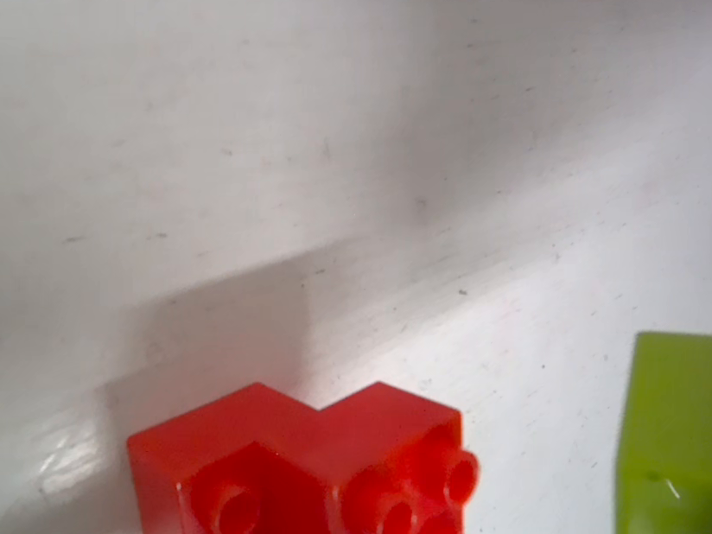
The point at (498, 0) has a depth from the camera of 6.1 inches.
Relative to the camera, the point at (477, 213) sits at a depth of 6.3 inches.
Straight-line distance, the point at (211, 243) to the point at (477, 213): 3.2 inches.
Of the point at (42, 289) and the point at (211, 243), the one sitting further away is the point at (211, 243).
